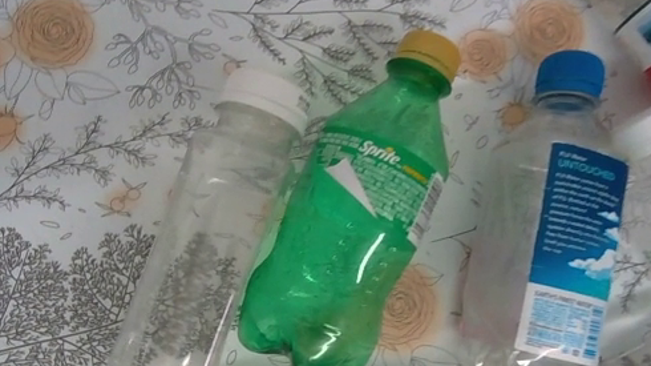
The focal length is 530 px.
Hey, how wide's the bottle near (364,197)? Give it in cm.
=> 5.7 cm
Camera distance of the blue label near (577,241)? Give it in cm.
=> 21.8 cm
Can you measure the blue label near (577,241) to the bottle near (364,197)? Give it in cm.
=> 9.3 cm
